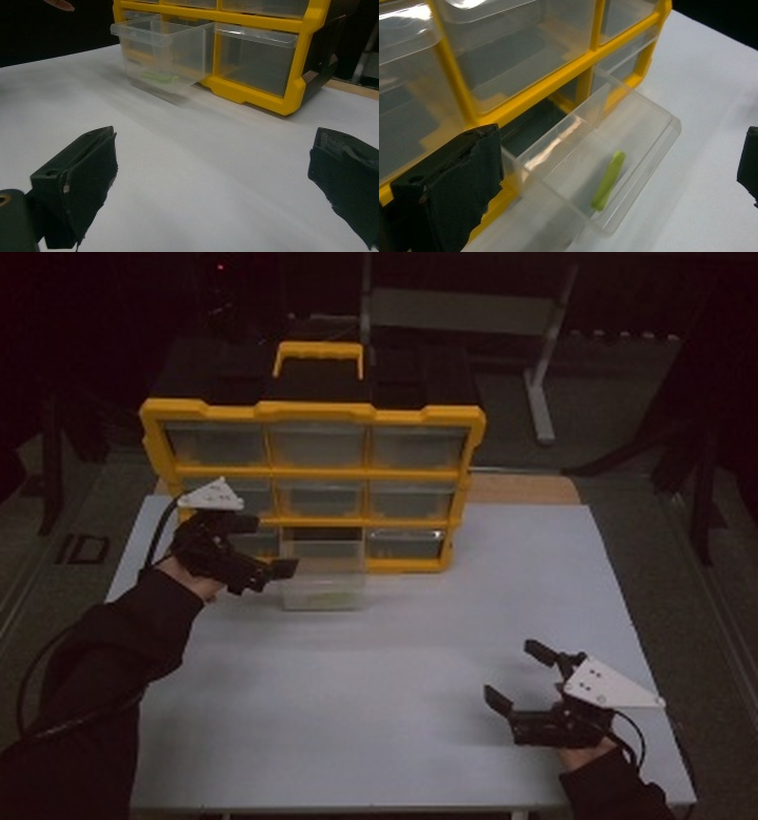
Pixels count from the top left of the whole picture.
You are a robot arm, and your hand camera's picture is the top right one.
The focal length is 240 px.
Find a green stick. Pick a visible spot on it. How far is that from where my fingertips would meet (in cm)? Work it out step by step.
Where the fingertips would meet: at (619, 138), depth ~ 11.2 cm
Green stick: at (609, 178), depth ~ 23.4 cm
Forward = object depth - fingertip depth = 23.4 - 11.2 = 12.2 cm
Right of the fingertips ~ 0.2 cm
Down from the fingertips ~ 4.6 cm
Distance = sqrt(forward**2 + right**2 + down**2) = sqrt(12.2**2 + 0.2**2 + 4.6**2) = 13.0 cm
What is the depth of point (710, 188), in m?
0.283
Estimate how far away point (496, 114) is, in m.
0.158
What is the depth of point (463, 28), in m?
0.110
